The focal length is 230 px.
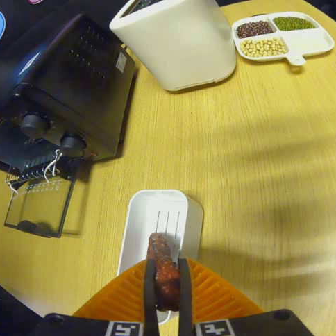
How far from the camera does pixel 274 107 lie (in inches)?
10.05

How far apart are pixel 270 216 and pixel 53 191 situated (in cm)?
39.3

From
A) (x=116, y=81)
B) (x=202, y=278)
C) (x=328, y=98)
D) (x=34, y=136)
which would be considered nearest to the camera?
(x=202, y=278)

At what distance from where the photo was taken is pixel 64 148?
0.960 ft

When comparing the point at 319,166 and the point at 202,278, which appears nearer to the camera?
the point at 202,278

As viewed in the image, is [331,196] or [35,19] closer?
[331,196]

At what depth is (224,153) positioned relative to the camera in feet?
0.881

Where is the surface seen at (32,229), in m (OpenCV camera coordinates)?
(-0.243, 0.126, 0.341)

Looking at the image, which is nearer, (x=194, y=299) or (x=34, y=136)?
(x=194, y=299)

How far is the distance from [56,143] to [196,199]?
0.216 m

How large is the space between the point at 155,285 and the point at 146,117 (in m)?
0.311

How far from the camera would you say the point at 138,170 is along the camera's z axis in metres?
0.327

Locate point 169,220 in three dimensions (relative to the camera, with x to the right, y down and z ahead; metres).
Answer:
(0.002, 0.069, 0.253)

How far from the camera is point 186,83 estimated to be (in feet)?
1.039

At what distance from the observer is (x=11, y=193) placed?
56.6 cm

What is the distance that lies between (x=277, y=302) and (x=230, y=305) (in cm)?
14.7

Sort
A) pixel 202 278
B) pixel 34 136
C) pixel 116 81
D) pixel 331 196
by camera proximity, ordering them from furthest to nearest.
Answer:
pixel 116 81 → pixel 34 136 → pixel 331 196 → pixel 202 278

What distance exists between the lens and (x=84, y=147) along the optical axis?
306 millimetres

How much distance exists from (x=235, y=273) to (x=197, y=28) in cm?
32.2

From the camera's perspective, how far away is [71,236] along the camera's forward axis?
0.351 meters

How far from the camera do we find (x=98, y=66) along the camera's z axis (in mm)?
316

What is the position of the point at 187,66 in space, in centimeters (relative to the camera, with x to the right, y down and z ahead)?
(2.7, -16.0, 28.2)

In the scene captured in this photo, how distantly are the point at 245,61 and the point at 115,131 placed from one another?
242 mm
